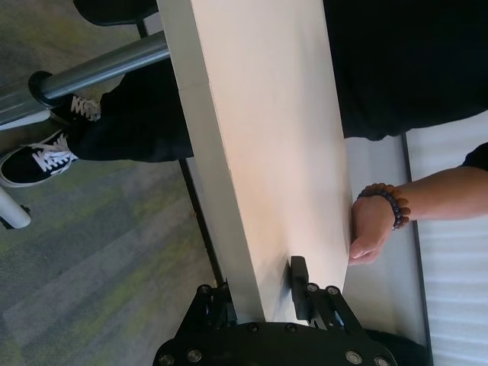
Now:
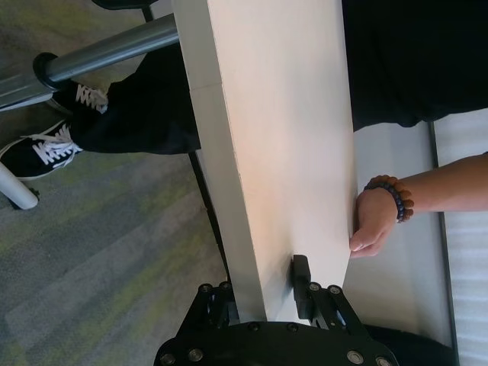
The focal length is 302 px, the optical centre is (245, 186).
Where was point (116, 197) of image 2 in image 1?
[109, 203]
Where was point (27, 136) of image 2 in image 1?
[27, 145]
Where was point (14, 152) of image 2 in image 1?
[14, 160]
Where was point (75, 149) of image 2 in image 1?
[71, 157]
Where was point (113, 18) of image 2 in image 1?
[109, 34]
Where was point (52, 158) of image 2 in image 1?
[50, 166]
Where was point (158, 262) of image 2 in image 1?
[148, 265]
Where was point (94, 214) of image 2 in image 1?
[88, 219]
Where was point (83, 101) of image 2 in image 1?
[78, 111]
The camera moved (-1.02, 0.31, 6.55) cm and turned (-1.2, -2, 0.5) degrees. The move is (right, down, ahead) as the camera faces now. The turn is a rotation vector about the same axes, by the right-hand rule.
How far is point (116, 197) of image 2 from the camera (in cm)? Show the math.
In image 1: (109, 203)
Lens distortion: small
With the camera's turn undone = (109, 203) rotated by (1.2, 2, -0.5) degrees = (122, 198)
Parallax in x = 122 - 116 = 6 px, too small to triangulate
Depth ≈ 93.8 cm
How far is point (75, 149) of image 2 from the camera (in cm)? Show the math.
In image 1: (71, 157)
Lens distortion: small
With the camera's turn undone = (71, 157) rotated by (1.2, 2, -0.5) degrees = (84, 153)
Parallax in x = 84 - 75 = 9 px, too small to triangulate
Depth ≈ 76.0 cm
